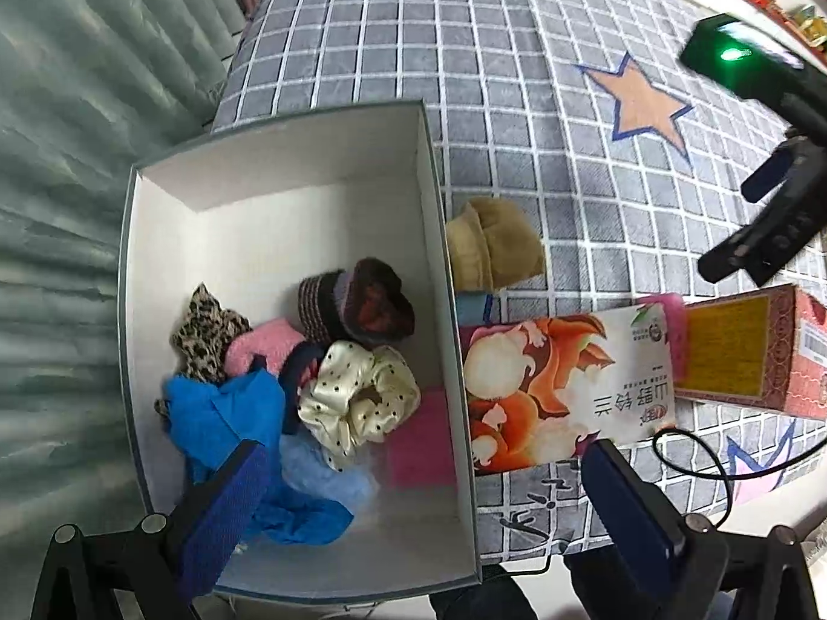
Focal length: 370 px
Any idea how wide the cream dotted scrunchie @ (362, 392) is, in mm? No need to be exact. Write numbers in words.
seventy-five millimetres
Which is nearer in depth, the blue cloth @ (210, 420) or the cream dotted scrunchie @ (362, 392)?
the blue cloth
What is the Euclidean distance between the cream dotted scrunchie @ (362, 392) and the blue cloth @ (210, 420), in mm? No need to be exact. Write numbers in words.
ninety-eight millimetres
